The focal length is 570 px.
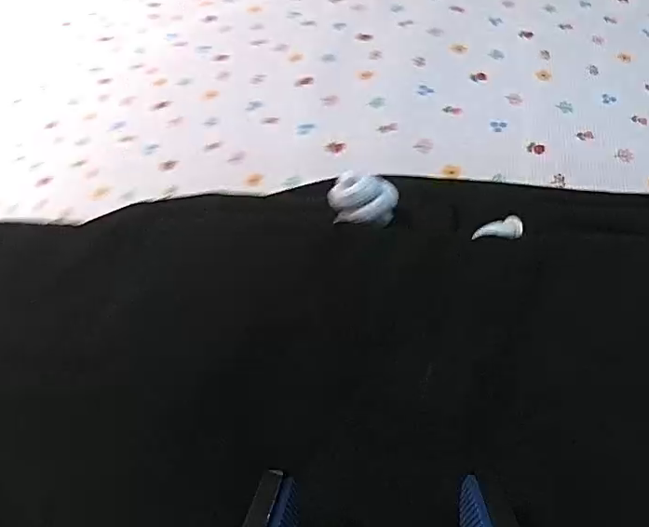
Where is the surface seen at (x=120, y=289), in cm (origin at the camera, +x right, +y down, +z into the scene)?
(-6.8, 0.7, 18.3)

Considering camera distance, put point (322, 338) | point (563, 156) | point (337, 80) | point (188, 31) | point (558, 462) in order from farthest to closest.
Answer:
point (188, 31) → point (337, 80) → point (563, 156) → point (322, 338) → point (558, 462)

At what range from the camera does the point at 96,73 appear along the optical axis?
38.1 centimetres

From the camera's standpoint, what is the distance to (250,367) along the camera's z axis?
15.9 cm

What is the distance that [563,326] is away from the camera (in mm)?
151

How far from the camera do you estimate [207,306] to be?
17.2 centimetres

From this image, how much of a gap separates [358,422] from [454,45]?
0.217 metres

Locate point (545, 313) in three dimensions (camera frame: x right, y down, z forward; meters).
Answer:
(0.062, 0.013, 0.154)

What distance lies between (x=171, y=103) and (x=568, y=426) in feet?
0.898

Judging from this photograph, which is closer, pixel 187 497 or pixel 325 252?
pixel 187 497

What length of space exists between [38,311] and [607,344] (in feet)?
0.606

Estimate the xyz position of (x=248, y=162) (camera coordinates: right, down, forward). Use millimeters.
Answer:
(-36, -47, 264)

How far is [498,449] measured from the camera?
0.132m

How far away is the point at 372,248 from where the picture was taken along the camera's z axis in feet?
0.585

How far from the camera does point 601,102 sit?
24.0cm

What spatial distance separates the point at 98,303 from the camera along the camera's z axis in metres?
0.182

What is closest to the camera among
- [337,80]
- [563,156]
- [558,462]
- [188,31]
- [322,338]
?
[558,462]

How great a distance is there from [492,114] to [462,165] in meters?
0.035

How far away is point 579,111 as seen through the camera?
23.9 centimetres

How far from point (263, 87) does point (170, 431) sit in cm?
20.2

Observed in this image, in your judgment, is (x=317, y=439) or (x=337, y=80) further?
(x=337, y=80)

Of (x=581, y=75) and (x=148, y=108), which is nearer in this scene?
(x=581, y=75)

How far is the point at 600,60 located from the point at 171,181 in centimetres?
22.1
